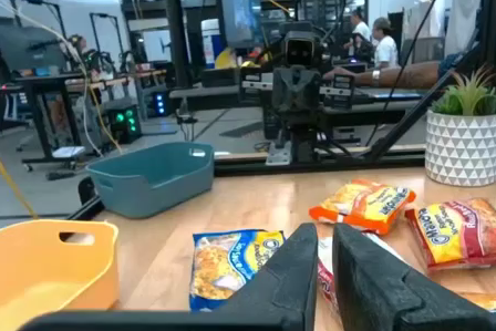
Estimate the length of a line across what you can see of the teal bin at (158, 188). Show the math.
True size ≈ 19.3 cm
Edge pixels: (100, 195), (213, 163)
Size in pixels = √((213 - 100)² + (195 - 163)²) = 117 px
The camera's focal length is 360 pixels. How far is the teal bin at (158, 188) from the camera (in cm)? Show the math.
Distance from the camera = focal length · true size / size in pixels = 360 · 19.3 / 117 = 59.4 cm
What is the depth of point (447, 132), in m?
0.613
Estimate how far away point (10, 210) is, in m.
2.928
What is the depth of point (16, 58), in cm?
349.2
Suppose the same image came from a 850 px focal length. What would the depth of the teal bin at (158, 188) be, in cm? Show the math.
Distance from the camera = focal length · true size / size in pixels = 850 · 19.3 / 117 = 140.2 cm
